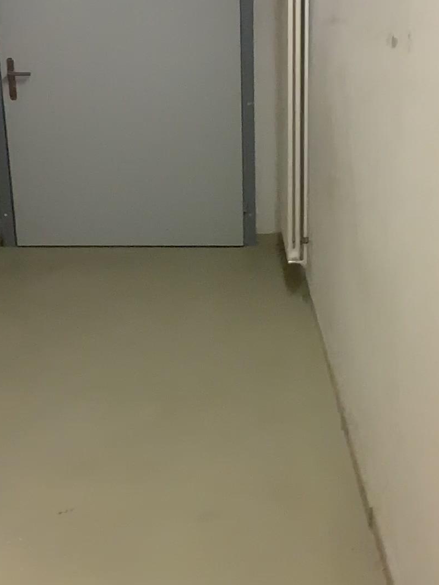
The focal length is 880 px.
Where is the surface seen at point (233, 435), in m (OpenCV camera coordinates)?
(0.05, 0.48, 3.01)

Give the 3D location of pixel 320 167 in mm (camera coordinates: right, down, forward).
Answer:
(397, -492, 3412)

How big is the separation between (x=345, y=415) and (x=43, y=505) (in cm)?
100

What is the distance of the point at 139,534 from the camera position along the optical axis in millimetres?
2487

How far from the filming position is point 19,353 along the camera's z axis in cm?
374

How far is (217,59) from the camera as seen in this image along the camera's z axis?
4768 millimetres

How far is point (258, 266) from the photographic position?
4.75 m

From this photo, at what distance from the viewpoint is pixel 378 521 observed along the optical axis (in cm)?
228

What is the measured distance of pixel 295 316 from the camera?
13.3ft

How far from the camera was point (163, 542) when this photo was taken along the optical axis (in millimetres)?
2449

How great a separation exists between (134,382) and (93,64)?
2.15m

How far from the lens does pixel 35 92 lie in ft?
16.1

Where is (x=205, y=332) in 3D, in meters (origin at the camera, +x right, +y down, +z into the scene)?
(-0.06, 0.18, 3.91)

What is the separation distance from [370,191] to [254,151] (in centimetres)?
265

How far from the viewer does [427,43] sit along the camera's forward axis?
158cm
